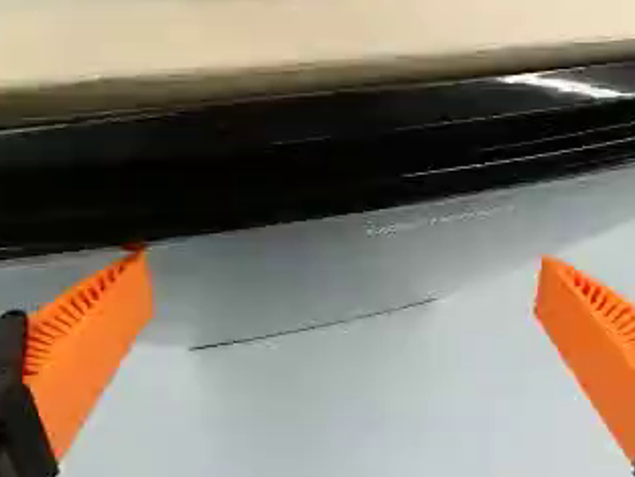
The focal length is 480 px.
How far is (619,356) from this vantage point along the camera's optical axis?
13.2 cm

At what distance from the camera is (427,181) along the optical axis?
0.180m

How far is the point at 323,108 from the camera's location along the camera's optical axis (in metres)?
0.170

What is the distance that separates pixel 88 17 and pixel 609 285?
1.111 meters

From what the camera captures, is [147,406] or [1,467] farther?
[147,406]

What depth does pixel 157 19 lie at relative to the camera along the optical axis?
0.160m

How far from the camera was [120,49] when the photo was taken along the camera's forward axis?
6.19 inches

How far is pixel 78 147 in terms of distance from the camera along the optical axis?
16.3 centimetres

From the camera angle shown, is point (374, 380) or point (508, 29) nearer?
point (508, 29)

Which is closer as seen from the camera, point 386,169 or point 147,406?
point 386,169

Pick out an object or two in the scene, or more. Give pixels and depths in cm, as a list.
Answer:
- wooden strip (289, 13): 16.5 cm

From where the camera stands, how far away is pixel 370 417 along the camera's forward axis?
0.896 meters

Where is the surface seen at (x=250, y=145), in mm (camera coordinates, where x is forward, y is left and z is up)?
(166, 23, 32)

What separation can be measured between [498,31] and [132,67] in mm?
131

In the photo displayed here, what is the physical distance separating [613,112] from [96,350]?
202 millimetres

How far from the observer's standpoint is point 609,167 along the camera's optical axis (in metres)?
0.189

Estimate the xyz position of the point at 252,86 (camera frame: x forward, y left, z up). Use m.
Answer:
(0.167, 0.023, 0.054)

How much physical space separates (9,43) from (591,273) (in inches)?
43.36
